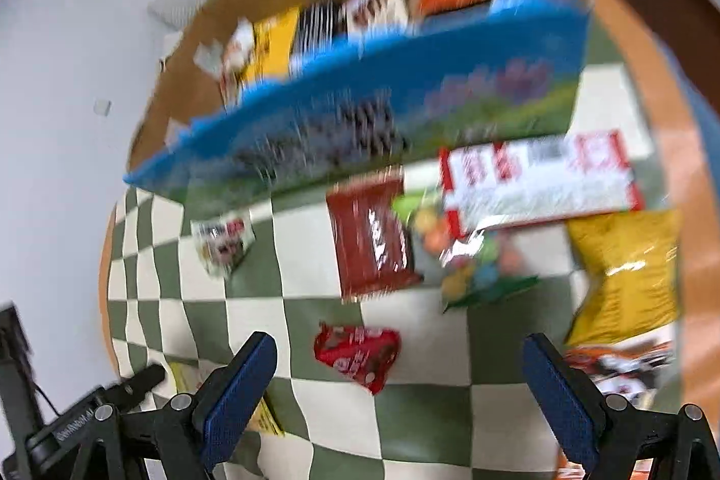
<question>Give the depth of the dark red pack at (372,235) relative to the camera.</question>
<answer>240 mm</answer>
<question>What's the distance from my viewpoint to the cardboard box at (390,115)?</question>
<answer>167 mm</answer>
<question>How long is the dark red pack at (372,235), measured along its longest visible side?</question>
<answer>90 mm</answer>
<question>Along the viewing direction, how far away is the yellow bag at (627,273)?</question>
<answer>165 mm</answer>
<question>The green-and-cream checked table at (425,416) and the small white packet at (224,243): which is further from the camera?</question>
<answer>the small white packet</answer>
<question>how far away is the cardboard box at (390,115) from the small white packet at (224,243)</question>
<answer>215 mm</answer>
<question>What distance is the small red packet at (359,352) from the camera at?</question>
<answer>225 mm</answer>
